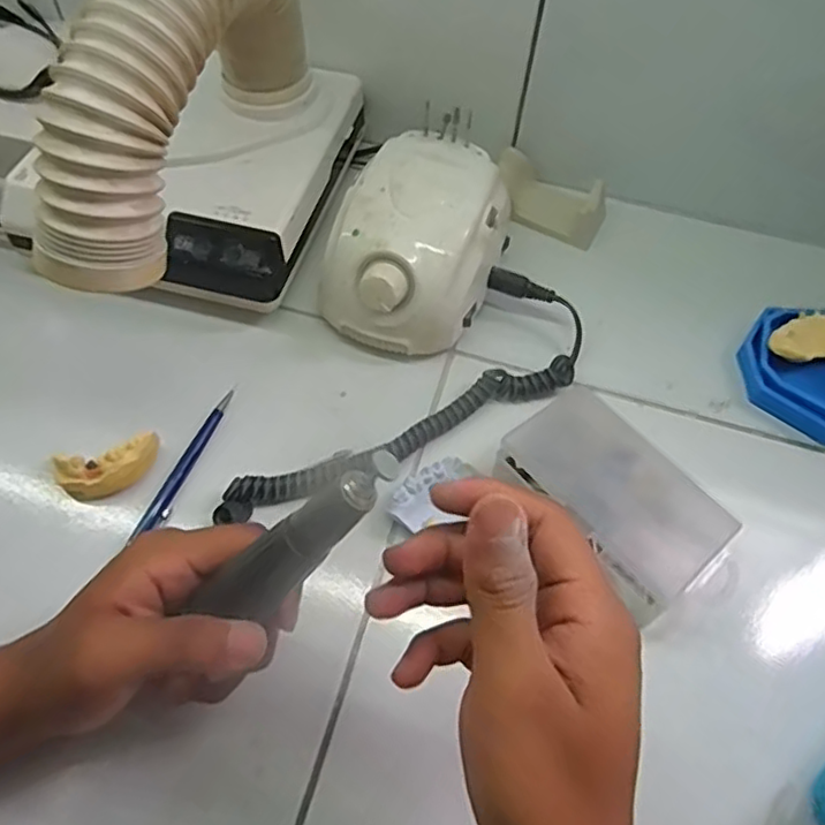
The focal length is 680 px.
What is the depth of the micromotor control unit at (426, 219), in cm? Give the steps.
Edges: (469, 113), (370, 348)
Physical span ≈ 17.2 cm
Span in pixels = √((469 - 370)² + (348 - 113)²) = 255 px
Depth = focal length × physical span / span in pixels = 680 × 17.2 / 255 = 45.9 cm
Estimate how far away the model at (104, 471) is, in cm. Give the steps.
Edges: (52, 476), (159, 448)
Physical span ≈ 6.2 cm
Span in pixels = √((159 - 52)² + (476 - 448)²) = 111 px
Depth = focal length × physical span / span in pixels = 680 × 6.2 / 111 = 38.0 cm
